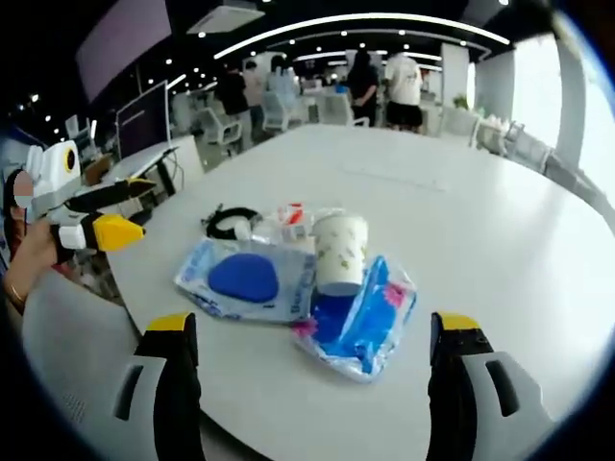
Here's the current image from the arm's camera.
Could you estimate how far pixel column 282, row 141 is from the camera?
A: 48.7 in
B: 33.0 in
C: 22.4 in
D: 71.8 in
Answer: B
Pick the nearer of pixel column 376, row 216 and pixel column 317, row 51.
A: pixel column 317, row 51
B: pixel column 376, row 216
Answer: B
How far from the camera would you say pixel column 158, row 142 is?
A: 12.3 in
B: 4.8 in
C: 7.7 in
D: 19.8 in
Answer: D
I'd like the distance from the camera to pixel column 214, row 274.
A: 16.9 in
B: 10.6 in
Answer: B
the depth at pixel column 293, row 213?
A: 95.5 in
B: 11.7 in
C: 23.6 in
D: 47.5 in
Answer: B
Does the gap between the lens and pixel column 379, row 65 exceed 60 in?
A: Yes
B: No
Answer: A
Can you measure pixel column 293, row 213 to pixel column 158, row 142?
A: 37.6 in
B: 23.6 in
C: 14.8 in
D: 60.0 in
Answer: B
